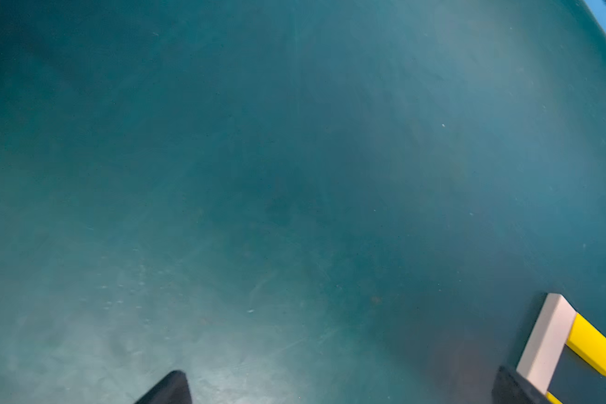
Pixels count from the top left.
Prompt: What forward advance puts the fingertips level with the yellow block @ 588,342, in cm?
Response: Around 14.9 cm to go.

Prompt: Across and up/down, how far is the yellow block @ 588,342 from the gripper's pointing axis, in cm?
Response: Shift 24.8 cm right and 18.7 cm down.

